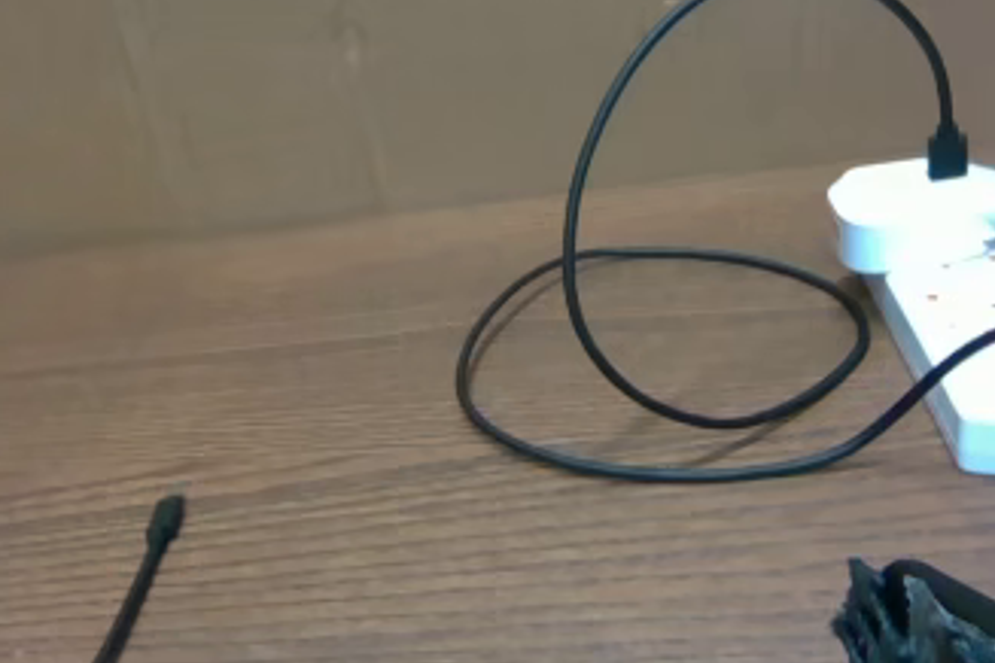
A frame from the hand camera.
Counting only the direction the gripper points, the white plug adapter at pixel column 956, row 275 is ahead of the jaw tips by 0.29 m.
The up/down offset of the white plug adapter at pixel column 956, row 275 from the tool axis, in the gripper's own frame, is 0.11 m down.
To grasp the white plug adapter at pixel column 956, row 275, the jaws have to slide right.
